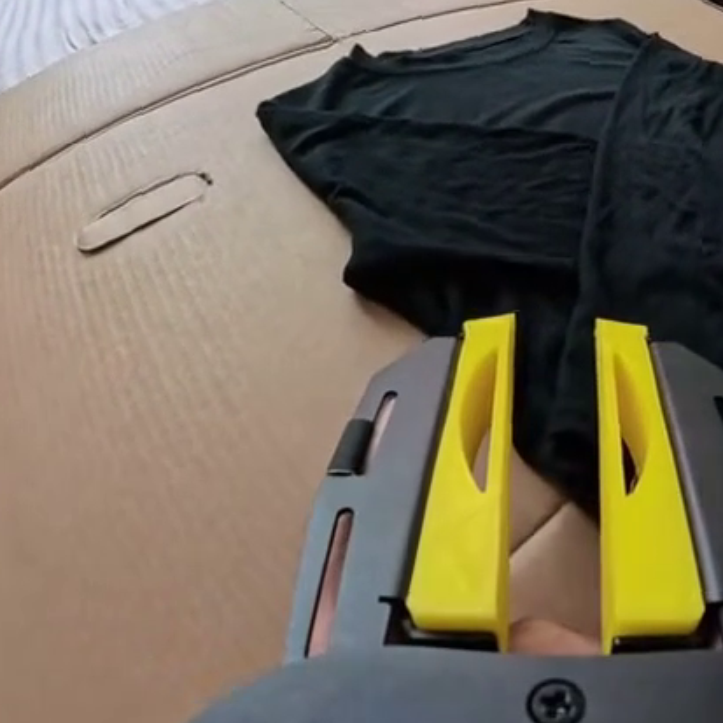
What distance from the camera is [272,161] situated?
1.357ft

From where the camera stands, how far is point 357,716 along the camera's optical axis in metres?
0.05

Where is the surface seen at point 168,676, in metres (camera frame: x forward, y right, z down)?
(0.220, -0.108, 0.152)

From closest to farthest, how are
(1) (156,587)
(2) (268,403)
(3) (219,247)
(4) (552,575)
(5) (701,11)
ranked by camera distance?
(4) (552,575), (1) (156,587), (2) (268,403), (3) (219,247), (5) (701,11)

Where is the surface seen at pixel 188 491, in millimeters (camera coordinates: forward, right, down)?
(270, -98, 70)

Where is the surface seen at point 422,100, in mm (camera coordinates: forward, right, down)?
(435, 46, -248)

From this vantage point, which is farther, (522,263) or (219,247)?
(219,247)

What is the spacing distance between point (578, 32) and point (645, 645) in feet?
2.32

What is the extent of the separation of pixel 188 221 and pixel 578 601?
37.3cm

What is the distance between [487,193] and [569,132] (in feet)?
0.42

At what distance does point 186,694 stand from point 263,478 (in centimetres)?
11.9

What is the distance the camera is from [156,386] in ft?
1.01

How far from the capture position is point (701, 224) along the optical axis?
0.31 meters

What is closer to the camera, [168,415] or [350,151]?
[168,415]

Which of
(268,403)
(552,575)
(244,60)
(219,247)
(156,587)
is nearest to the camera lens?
(552,575)

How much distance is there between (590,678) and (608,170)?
1.311 ft

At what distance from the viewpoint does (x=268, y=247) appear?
14.07 inches

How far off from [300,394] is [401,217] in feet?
0.47

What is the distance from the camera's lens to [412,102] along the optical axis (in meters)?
0.43

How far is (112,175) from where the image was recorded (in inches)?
17.25

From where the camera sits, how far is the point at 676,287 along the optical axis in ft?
0.92

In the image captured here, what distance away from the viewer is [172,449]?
0.934 feet

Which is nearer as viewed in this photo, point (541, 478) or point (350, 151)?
point (541, 478)
